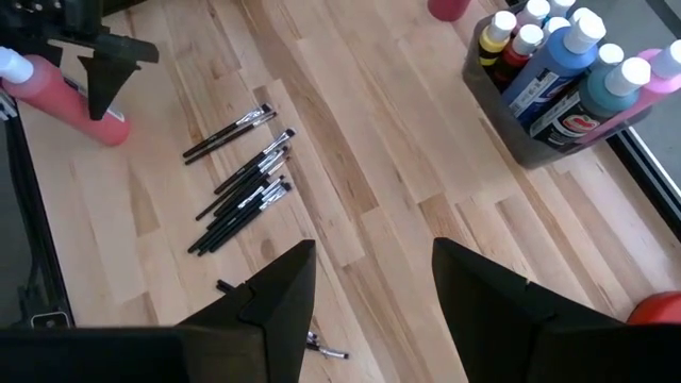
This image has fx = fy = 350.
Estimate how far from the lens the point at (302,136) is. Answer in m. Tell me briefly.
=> The z-distance from the camera to the point at (302,136) is 0.478 m.
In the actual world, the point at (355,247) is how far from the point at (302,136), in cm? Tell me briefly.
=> A string stretched from the point at (355,247) to the point at (302,136) would measure 16.9 cm.
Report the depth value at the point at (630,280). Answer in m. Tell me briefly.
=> In camera coordinates, the point at (630,280) has a depth of 0.423 m.
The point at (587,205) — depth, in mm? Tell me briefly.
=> The estimated depth of the point at (587,205) from the camera is 447 mm.
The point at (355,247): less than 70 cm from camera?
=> yep
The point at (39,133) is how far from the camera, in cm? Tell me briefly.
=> The z-distance from the camera to the point at (39,133) is 48.6 cm.
